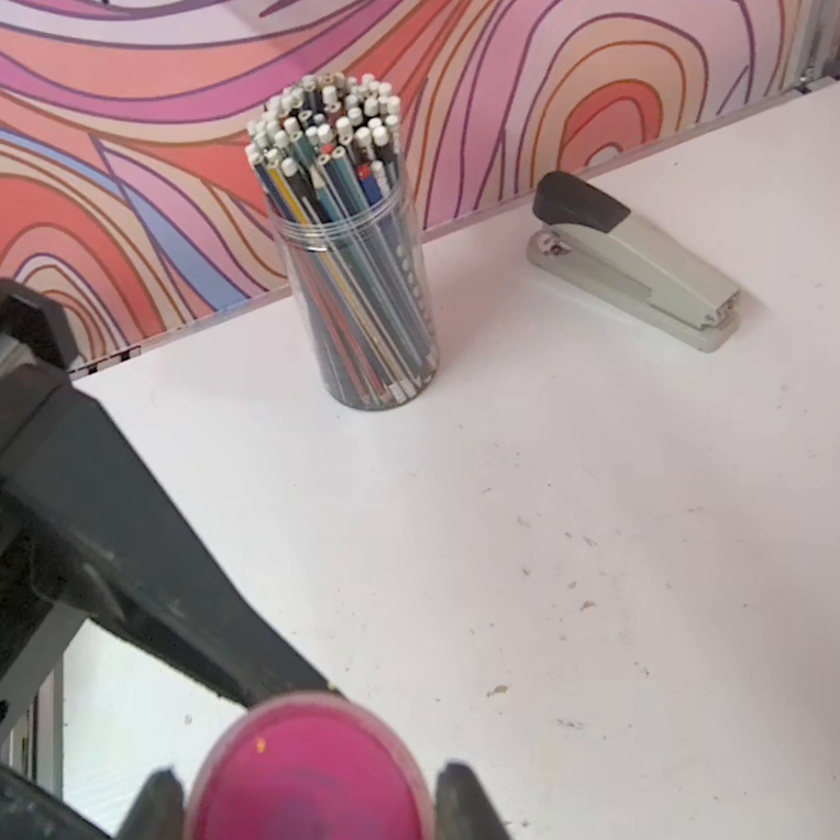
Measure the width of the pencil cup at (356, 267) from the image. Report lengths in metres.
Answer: 0.076 metres.
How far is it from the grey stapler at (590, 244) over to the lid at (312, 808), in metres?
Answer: 0.467 metres.
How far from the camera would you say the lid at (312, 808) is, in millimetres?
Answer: 94 millimetres.
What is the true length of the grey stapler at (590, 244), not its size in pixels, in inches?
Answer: 5.7 inches.
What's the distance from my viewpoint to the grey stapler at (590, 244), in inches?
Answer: 19.6 inches.
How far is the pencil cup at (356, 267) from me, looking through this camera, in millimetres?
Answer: 424 millimetres.
